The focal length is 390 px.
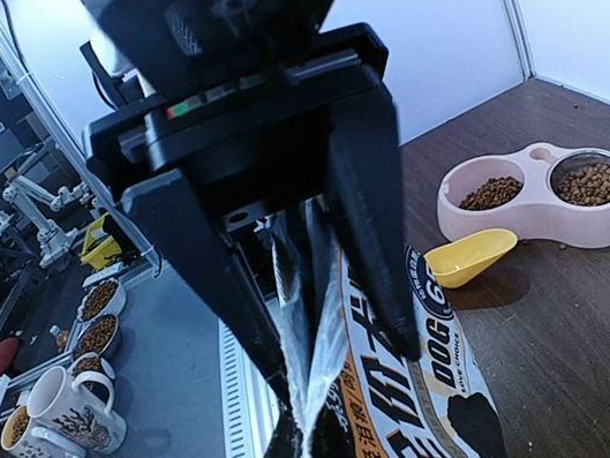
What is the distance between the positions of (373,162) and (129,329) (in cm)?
76.1

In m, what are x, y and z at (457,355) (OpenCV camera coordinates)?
(0.108, 0.091, 0.255)

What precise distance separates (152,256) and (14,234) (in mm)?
3715

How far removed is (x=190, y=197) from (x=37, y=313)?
3.84m

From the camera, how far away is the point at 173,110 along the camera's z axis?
0.11 meters

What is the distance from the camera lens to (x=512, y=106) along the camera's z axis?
0.72 meters

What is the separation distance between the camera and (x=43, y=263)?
1.23 meters

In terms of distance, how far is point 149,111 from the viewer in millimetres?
107

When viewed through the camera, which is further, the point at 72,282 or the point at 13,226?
the point at 13,226

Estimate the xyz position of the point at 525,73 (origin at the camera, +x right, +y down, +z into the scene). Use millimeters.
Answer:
(550, -383, 815)

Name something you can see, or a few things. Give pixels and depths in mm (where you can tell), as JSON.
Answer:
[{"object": "scoop", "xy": [471, 256], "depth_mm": 442}, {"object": "bag", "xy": [471, 404]}]

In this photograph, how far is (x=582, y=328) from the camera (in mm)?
337

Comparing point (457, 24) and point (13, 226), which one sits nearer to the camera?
point (457, 24)

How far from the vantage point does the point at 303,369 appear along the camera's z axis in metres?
0.10

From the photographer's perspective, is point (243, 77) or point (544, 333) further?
point (544, 333)

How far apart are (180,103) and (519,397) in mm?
388

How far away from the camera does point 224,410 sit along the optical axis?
47.9cm

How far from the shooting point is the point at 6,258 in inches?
132.08
